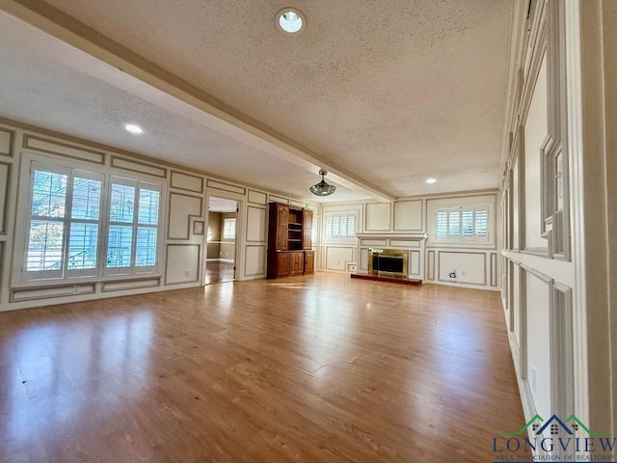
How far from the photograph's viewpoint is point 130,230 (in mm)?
4590

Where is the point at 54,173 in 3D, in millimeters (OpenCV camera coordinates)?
(-3799, -872, 3787)

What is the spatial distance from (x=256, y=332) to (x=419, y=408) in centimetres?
185

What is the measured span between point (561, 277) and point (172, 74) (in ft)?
9.48

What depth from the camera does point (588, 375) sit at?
23.1 inches

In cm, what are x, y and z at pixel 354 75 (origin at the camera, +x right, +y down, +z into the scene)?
(39, -134, 218)

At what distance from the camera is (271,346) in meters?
2.57

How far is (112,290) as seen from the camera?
4.42 m

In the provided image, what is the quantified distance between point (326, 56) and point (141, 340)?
10.5ft

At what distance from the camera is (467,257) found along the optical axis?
6.48 meters

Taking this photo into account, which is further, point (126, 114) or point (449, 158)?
point (449, 158)

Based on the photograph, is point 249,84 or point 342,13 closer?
point 342,13

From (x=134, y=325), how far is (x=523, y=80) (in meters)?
4.44

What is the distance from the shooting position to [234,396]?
175 cm

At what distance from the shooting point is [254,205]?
6.97 m

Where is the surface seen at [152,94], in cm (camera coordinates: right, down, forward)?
(-141, -124, 229)

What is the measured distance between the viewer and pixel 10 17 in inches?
61.1

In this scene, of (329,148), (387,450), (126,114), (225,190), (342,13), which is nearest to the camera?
(387,450)

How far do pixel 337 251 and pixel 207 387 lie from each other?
742 cm

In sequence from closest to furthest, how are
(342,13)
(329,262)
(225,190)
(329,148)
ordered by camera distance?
(342,13)
(329,148)
(225,190)
(329,262)

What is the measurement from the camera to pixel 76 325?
3043 mm

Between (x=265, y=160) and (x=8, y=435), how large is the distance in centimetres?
408

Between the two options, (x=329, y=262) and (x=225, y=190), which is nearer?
(x=225, y=190)
